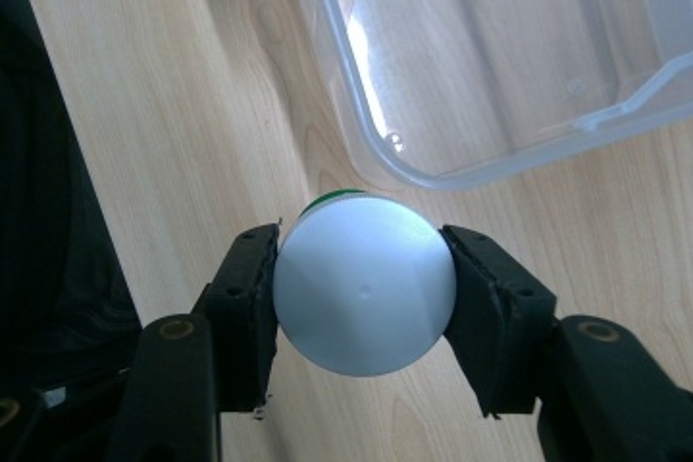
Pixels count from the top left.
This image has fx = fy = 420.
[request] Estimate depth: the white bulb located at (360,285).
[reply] 8.4 centimeters
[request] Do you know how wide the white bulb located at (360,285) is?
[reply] 3.8 centimeters
